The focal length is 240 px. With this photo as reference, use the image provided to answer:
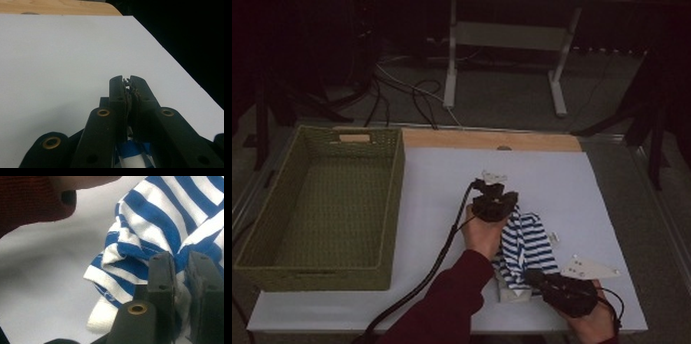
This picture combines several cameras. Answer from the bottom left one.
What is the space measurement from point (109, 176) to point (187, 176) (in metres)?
0.054

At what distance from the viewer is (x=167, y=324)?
0.077 meters

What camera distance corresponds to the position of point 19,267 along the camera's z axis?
0.253m

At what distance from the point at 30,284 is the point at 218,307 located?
0.640 ft

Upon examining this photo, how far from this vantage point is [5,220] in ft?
0.560

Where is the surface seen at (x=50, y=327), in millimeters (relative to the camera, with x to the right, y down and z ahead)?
(-48, 53, 198)

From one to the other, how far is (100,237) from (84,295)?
6.8 centimetres

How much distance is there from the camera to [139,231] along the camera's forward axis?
12.7 centimetres

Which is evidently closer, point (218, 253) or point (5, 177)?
point (218, 253)

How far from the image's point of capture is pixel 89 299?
0.204m

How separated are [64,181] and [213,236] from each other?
104 mm

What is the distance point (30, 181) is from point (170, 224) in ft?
0.279

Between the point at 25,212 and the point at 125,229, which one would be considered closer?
the point at 125,229

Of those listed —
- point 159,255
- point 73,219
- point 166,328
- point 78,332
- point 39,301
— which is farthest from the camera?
point 73,219

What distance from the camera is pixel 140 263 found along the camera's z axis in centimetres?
12.6

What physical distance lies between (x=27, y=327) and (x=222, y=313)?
17.2cm

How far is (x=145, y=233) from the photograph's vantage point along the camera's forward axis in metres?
0.127

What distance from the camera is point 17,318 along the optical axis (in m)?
0.213

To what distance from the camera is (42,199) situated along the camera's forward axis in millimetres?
156

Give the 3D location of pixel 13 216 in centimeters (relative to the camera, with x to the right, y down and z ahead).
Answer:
(-6.3, -2.8, 16.8)

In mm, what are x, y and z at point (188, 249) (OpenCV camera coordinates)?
(40, -6, 118)

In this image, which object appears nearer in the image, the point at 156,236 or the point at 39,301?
the point at 156,236

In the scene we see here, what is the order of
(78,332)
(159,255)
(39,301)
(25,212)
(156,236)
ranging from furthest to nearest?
(39,301) > (78,332) > (25,212) > (156,236) > (159,255)
